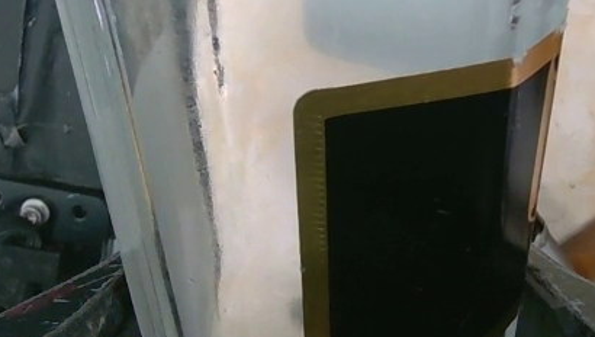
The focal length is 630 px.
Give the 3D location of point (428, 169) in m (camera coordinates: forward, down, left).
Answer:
(0.080, 0.000, -0.017)

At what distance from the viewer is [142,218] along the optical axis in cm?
8.7

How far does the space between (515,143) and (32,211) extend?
0.285m

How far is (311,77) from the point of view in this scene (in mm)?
76

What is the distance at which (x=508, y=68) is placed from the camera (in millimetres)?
73

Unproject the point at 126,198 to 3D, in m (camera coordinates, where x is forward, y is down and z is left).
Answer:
(0.086, 0.004, 0.022)

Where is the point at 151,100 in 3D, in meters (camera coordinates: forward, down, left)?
(0.078, -0.008, 0.017)

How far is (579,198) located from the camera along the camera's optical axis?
0.308 m

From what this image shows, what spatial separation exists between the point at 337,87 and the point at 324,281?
28 mm

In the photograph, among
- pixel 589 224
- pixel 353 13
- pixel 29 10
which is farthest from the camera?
pixel 589 224

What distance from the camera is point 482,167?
0.079 metres

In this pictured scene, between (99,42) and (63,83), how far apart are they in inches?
9.54

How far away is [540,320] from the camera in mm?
93

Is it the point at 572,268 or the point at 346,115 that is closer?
the point at 346,115

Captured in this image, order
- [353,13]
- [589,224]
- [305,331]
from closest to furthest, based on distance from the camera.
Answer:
[353,13]
[305,331]
[589,224]

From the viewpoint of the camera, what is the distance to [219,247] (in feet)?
0.287

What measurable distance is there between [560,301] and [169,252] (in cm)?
5.7

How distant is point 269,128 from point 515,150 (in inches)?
1.25

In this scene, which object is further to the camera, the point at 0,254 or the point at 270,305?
the point at 0,254

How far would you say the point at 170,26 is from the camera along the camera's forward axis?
0.073 metres

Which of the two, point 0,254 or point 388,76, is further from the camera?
point 0,254

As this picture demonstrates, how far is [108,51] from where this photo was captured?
7.5cm
